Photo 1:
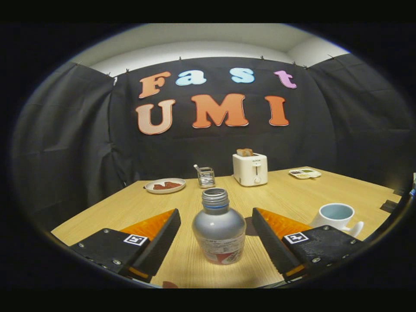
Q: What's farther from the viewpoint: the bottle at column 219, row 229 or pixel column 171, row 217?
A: the bottle at column 219, row 229
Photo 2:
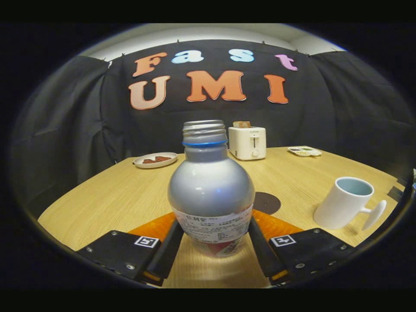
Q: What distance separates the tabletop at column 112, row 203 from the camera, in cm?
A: 26.6cm
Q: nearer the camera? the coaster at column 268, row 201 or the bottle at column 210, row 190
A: the bottle
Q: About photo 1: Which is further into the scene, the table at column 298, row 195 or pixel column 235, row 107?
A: pixel column 235, row 107
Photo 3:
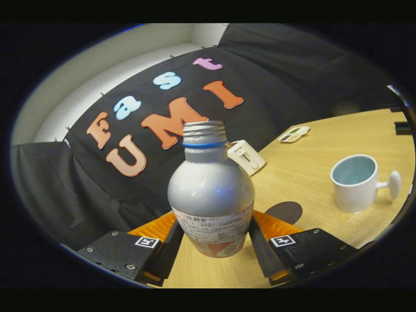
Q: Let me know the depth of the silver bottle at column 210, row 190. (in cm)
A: 7.8cm
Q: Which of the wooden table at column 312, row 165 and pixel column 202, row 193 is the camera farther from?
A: the wooden table at column 312, row 165
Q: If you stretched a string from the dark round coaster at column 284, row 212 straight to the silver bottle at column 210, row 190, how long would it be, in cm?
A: 25.0cm
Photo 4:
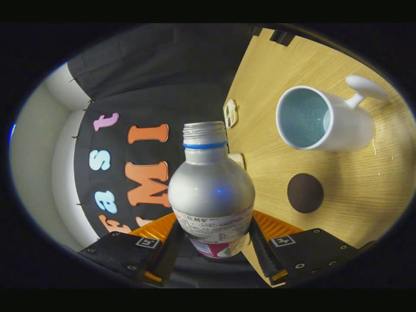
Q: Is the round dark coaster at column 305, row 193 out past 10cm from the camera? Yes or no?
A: yes
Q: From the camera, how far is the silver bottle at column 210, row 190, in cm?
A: 7.9cm
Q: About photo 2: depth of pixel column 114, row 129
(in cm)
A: 76.7cm
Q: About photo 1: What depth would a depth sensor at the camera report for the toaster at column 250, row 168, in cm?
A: 57.1cm
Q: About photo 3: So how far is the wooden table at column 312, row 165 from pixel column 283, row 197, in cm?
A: 13.1cm
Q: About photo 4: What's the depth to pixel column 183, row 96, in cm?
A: 82.4cm
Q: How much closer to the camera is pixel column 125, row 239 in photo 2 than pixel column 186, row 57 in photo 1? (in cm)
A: 71.3cm
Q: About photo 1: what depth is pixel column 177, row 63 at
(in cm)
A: 77.7cm
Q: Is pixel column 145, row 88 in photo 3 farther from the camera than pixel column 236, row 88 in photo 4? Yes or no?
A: yes
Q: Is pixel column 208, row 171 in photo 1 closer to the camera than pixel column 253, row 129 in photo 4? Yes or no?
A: no
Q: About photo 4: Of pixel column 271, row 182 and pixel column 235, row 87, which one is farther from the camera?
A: pixel column 235, row 87
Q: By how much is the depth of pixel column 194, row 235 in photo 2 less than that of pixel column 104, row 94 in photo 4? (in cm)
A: 67.0cm
